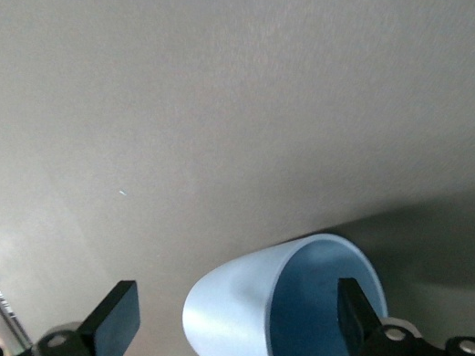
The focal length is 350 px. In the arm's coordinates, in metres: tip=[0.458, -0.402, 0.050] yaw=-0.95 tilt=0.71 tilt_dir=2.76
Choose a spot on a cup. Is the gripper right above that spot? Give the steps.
Cup: pixel (232, 323)
Going straight down, the gripper lands at: (239, 302)
Offset right in the image ~ 0.002 m
Offset up in the image ~ -0.005 m
Image right, in the arm's axes = (cos(yaw), sin(yaw)) = (cos(-0.95), sin(-0.95)) = (0.582, -0.813)
Image up, in the arm's axes = (-sin(yaw), cos(yaw)) = (0.813, 0.582)
Move = offset right * image right + offset up * image up = 0.002 * (0.582, -0.813) + (-0.005) * (0.813, 0.582) = (-0.003, -0.005) m
Target = tip + move = (0.458, -0.402) + (-0.003, -0.005) = (0.455, -0.407) m
Distance to move = sqrt((-0.003)**2 + (-0.005)**2) = 0.006 m
Lined up (within 0.02 m)? 0.006 < 0.02, so yes
